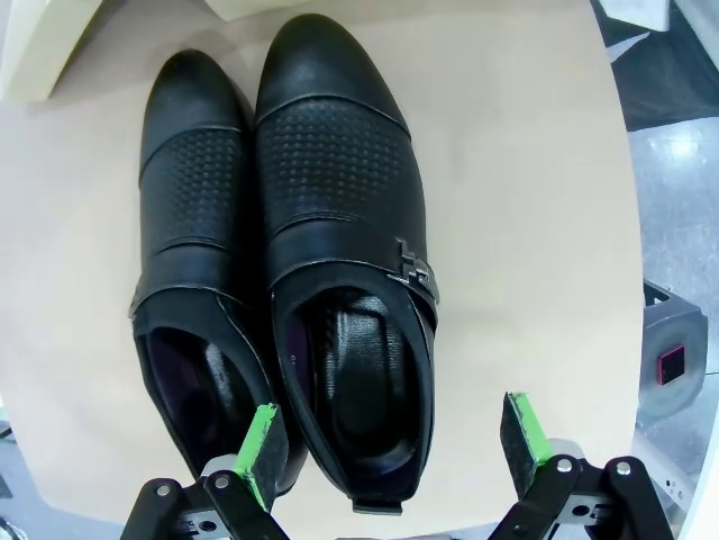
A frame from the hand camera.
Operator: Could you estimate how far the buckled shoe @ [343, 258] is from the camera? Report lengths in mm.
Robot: 157 millimeters
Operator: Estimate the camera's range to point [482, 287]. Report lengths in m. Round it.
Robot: 0.25 meters
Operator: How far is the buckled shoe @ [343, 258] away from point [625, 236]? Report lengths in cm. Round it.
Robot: 21 centimeters
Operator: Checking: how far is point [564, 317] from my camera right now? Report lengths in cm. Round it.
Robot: 25 centimeters
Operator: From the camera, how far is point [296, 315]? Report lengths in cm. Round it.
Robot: 16 centimeters
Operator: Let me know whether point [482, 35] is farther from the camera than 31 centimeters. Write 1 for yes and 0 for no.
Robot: 0
